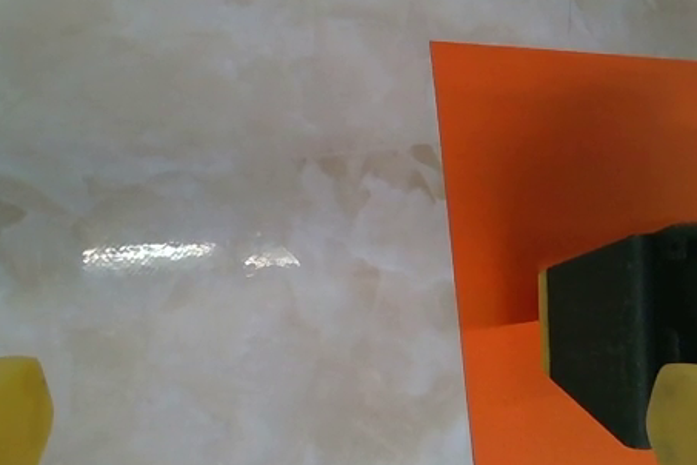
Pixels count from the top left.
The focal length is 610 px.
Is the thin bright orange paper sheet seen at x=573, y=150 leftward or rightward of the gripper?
right
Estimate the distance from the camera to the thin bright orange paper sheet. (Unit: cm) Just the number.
25.0
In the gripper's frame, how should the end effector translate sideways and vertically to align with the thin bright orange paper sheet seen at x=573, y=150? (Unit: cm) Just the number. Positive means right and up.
(9.2, -3.0)
